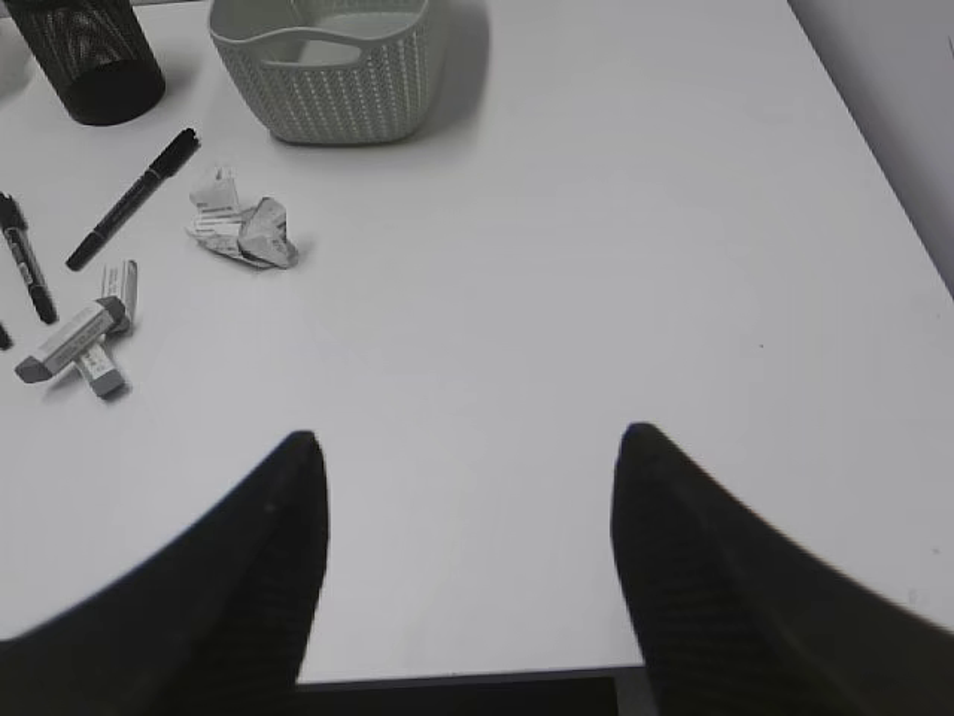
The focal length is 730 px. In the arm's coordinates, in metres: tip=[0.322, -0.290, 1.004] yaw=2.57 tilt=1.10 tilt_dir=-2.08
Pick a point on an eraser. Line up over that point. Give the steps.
Eraser: at (81, 331)
Spot straight below the gripper: below the image
Gap right in the image ≈ -0.239 m
Gap up in the image ≈ 0.207 m
Image right, in the arm's axes = (cos(yaw), sin(yaw)) = (cos(2.57), sin(2.57)) = (-0.841, 0.541)
Image up, in the arm's axes = (-sin(yaw), cos(yaw)) = (-0.541, -0.841)
Move = gap right * image right + gap up * image up = -0.239 * (-0.841, 0.541) + 0.207 * (-0.541, -0.841) = (0.089, -0.303) m
Target = tip + move = (0.322, -0.290) + (0.089, -0.303) = (0.411, -0.593) m
Distance to move = sqrt(0.089^2 + (-0.303)^2) = 0.316 m
Already lined up (within 0.02 m)? 0.316 >= 0.02, so no
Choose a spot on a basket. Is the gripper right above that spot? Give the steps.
Basket: at (325, 70)
Spot straight below the gripper: below the image
Gap right in the image ≈ -0.104 m
Gap up in the image ≈ 0.369 m
Image right, in the arm's axes = (cos(yaw), sin(yaw)) = (cos(2.57), sin(2.57)) = (-0.841, 0.541)
Image up, in the arm's axes = (-sin(yaw), cos(yaw)) = (-0.541, -0.841)
Move = gap right * image right + gap up * image up = -0.104 * (-0.841, 0.541) + 0.369 * (-0.541, -0.841) = (-0.112, -0.367) m
Target = tip + move = (0.322, -0.290) + (-0.112, -0.367) = (0.210, -0.657) m
Distance to move = sqrt((-0.112)^2 + (-0.367)^2) = 0.384 m
Lined up (within 0.02 m)? 0.384 >= 0.02, so no
